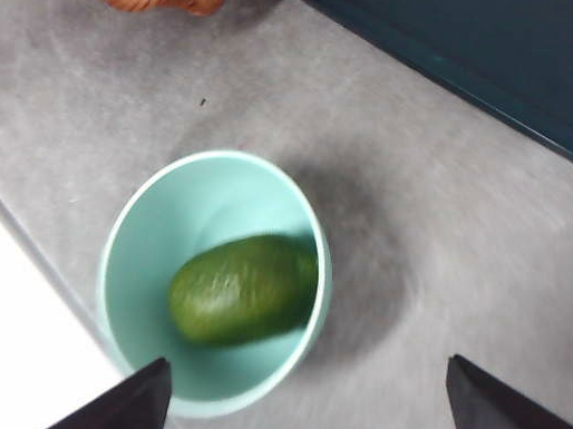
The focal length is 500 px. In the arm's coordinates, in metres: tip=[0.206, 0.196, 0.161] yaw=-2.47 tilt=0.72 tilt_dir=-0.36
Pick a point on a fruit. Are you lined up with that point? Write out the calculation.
Fruit: at (244, 290)
Spot straight below the gripper: (422, 372)
Gap right in the image ≈ -0.070 m
Gap up in the image ≈ 0.035 m
Image right, in the arm's axes = (cos(yaw), sin(yaw)) = (cos(-2.47), sin(-2.47)) = (-0.783, -0.622)
Image up, in the arm's axes = (-sin(yaw), cos(yaw)) = (0.622, -0.783)
Move = gap right · image right + gap up · image up = -0.070 · (-0.783, -0.622) + 0.035 · (0.622, -0.783) = (0.077, 0.016) m
Target = tip + move = (0.206, 0.196) + (0.077, 0.016) = (0.283, 0.212) m
Length of the move = √(0.077² + 0.016²) = 0.079 m
Lined up (within 0.02 m)? 0.079 ≥ 0.02, so no
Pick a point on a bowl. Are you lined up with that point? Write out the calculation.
Bowl: at (139, 237)
Spot straight below the gripper: (422, 372)
Gap right in the image ≈ -0.134 m
Gap up in the image ≈ 0.067 m
Image right, in the arm's axes = (cos(yaw), sin(yaw)) = (cos(-2.47), sin(-2.47)) = (-0.783, -0.622)
Image up, in the arm's axes = (-sin(yaw), cos(yaw)) = (0.622, -0.783)
Move = gap right · image right + gap up · image up = -0.134 · (-0.783, -0.622) + 0.067 · (0.622, -0.783) = (0.147, 0.031) m
Target = tip + move = (0.206, 0.196) + (0.147, 0.031) = (0.353, 0.227) m
Length of the move = √(0.147² + 0.031²) = 0.150 m
Lined up (within 0.02 m)? 0.150 ≥ 0.02, so no
